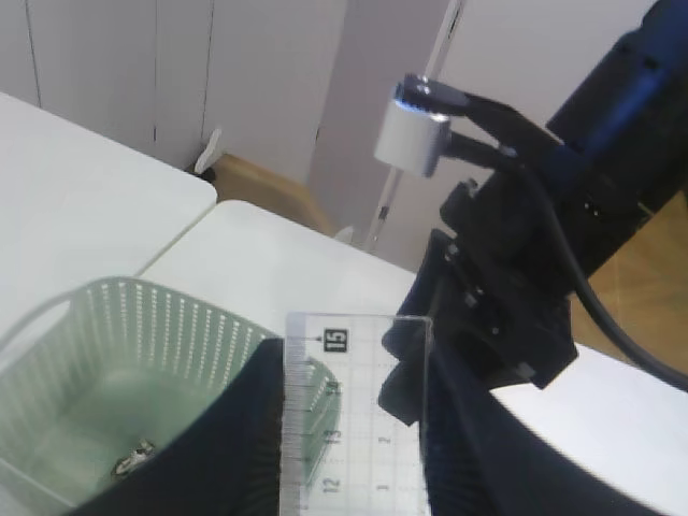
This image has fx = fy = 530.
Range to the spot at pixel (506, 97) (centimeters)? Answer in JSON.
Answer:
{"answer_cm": 125.3}
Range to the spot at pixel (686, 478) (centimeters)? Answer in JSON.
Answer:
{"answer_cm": 49.4}
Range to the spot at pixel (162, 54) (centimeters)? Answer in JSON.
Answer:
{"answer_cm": 145.6}
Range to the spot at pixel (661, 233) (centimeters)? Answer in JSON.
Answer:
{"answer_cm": 244.1}
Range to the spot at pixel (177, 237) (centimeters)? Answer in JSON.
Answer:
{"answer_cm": 58.2}
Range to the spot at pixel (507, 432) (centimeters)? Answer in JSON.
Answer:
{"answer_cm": 8.2}
